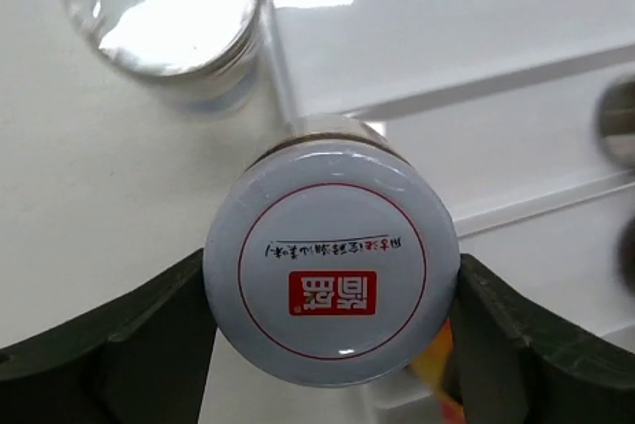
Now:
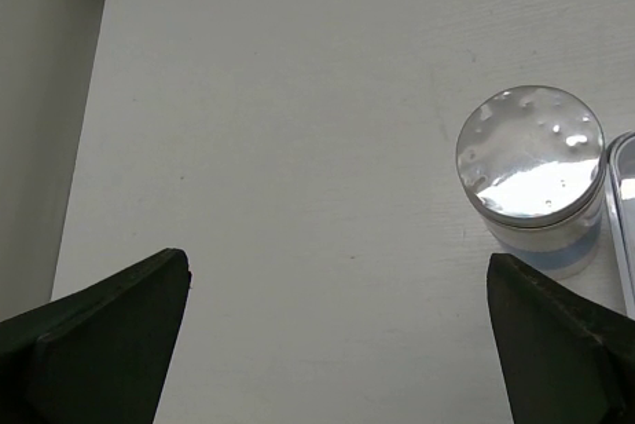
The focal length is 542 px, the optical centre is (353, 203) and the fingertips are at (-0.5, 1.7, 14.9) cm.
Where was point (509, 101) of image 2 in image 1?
out of view
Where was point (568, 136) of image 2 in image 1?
out of view
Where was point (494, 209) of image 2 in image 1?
[129, 64]
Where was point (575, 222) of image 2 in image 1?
[233, 67]
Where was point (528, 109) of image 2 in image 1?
out of view
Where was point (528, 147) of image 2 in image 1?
out of view
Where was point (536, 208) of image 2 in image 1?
[185, 57]
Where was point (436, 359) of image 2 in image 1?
[93, 230]
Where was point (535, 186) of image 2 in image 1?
[178, 26]
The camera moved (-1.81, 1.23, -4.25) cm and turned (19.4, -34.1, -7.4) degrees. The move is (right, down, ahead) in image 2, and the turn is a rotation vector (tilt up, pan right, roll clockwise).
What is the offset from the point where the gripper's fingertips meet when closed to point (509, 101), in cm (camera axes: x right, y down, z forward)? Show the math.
Same point in image 1: out of view, so can't triangulate
Depth by eye ≈ 22.1 cm
Right of the camera = (x - centre x) · depth / focal length = (509 - 353) · 22.1 / 542 = 6.4 cm
Down from the camera = (y - centre y) · depth / focal length = (101 - 203) · 22.1 / 542 = -4.2 cm
Offset = (right, down, depth) - fingertips = (6.4, -4.2, 22.1) - (-0.5, 1.7, 14.9) = (6.9, -5.9, 7.2) cm
Would closing now pinch that exact spot? no
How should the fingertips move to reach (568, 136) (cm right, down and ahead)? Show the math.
Same point in image 1: out of view, so can't triangulate
Depth by eye ≈ 20.7 cm
Right of the camera = (x - centre x) · depth / focal length = (568 - 353) · 20.7 / 542 = 8.2 cm
Down from the camera = (y - centre y) · depth / focal length = (136 - 203) · 20.7 / 542 = -2.6 cm
Offset = (right, down, depth) - fingertips = (8.2, -2.6, 20.7) - (-0.5, 1.7, 14.9) = (8.7, -4.3, 5.8) cm
Would closing now pinch that exact spot? no
